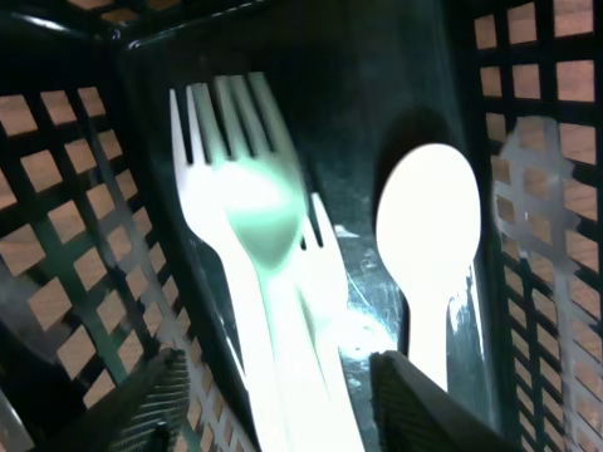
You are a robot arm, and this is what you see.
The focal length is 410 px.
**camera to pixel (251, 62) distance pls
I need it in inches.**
5.0 in

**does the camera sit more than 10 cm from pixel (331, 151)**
yes

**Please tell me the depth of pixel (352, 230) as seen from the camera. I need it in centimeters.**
14.7 cm

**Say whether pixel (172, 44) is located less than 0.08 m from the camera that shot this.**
no

